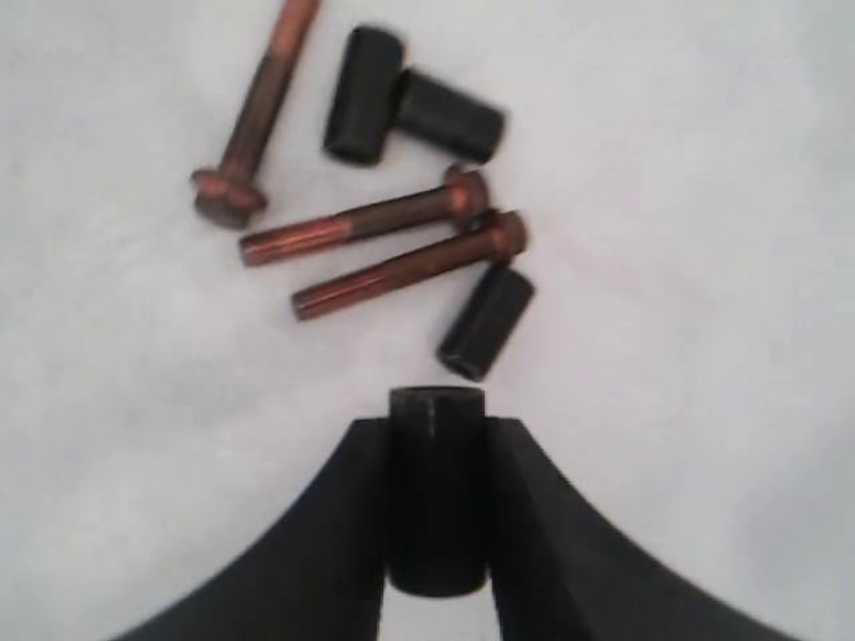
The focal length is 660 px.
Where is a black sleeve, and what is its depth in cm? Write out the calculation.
Position in the image: (437, 501)
Opposite edges: (435, 597), (439, 386)
Apparent span = sqrt((439 - 435)**2 + (597 - 386)**2) = 211 px
Actual span ~ 3.1 cm
Distance from the camera = focal length * actual span / apparent span = 660 * 3.1 / 211 = 9.7 cm
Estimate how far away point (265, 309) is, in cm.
17.3
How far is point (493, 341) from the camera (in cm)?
18.1
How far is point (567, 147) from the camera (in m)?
0.21
